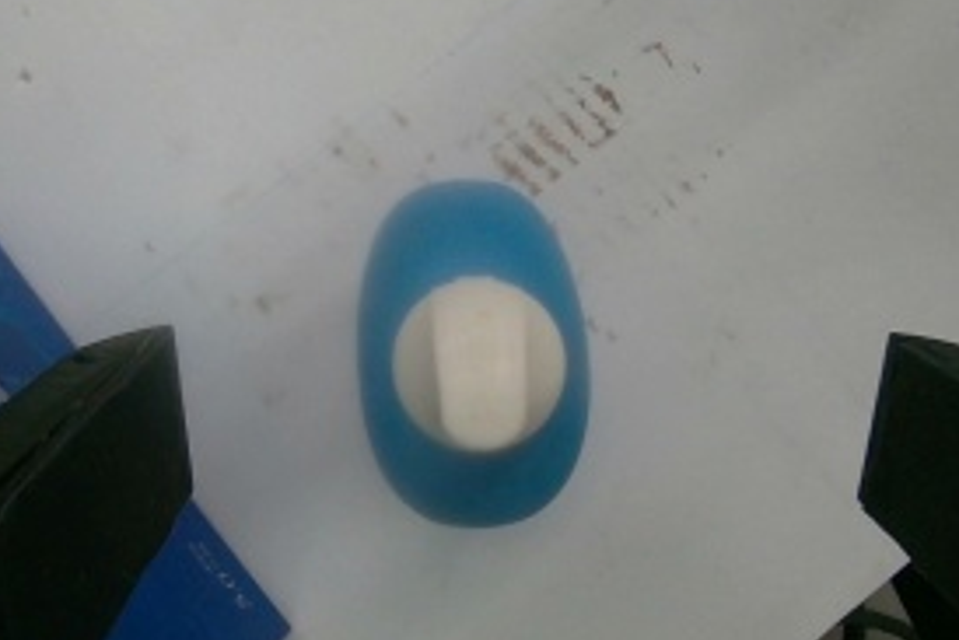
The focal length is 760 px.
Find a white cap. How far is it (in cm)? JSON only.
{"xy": [477, 347], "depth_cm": 13.5}
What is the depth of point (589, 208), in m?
0.34
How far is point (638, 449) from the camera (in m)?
0.33
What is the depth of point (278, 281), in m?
0.34
